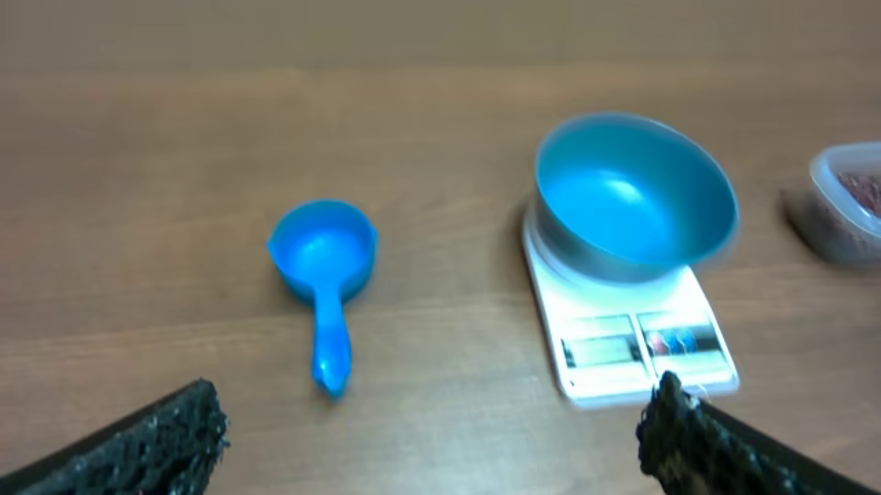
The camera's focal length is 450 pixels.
The gap between the jaw tips and the small blue scoop located at (322,241) is about 14.0 in.
The gap between the jaw tips and the blue bowl located at (638,212) is about 15.6 in.
The gap between the jaw tips and the white scale located at (631,330) is about 13.3 in.
